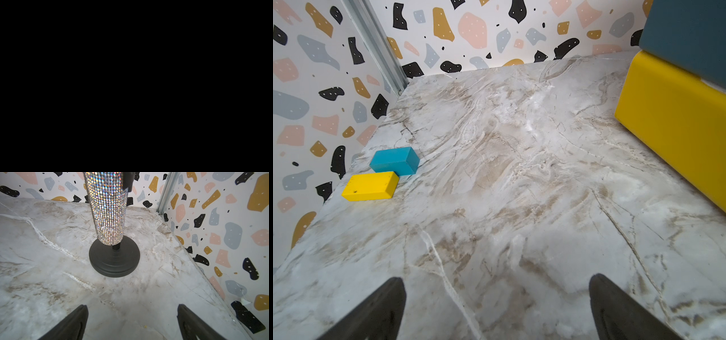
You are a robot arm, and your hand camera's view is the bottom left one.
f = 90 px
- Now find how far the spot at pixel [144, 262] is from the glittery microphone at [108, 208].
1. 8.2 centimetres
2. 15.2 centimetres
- 2.
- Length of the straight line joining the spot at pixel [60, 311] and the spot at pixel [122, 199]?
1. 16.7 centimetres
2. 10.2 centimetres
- 1.
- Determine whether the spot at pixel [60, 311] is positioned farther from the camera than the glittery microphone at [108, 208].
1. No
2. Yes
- 2.
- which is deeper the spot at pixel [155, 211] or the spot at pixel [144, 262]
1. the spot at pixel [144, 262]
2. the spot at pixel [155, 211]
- 2.
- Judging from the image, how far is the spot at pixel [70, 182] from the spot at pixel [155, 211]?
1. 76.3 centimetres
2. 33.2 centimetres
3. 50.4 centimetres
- 2.
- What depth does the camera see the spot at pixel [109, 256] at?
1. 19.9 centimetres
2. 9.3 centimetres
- 1.
